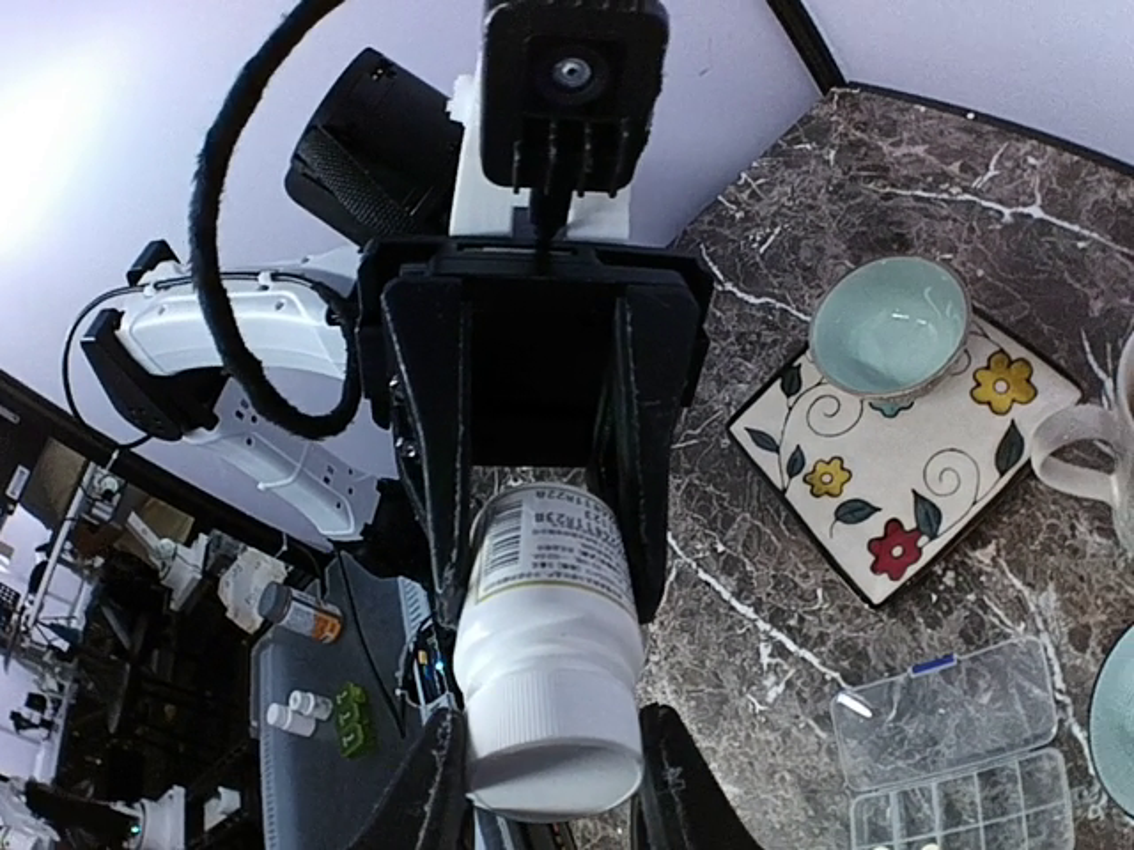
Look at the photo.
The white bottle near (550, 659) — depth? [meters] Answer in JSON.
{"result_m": 0.088}

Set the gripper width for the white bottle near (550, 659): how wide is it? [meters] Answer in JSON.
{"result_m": 0.032}

